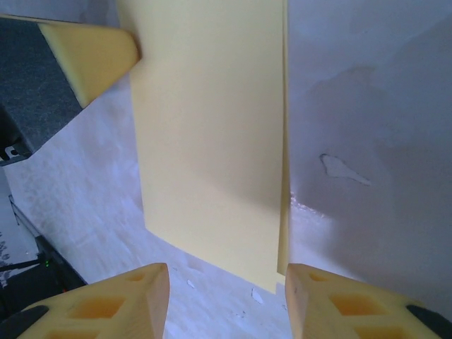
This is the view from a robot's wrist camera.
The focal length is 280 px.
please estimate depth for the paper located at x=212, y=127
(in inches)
4.8 inches.
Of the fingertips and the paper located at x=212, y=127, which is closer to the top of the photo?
The paper located at x=212, y=127.
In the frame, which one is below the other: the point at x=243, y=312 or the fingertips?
The point at x=243, y=312.
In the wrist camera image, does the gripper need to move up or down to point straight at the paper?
Up.
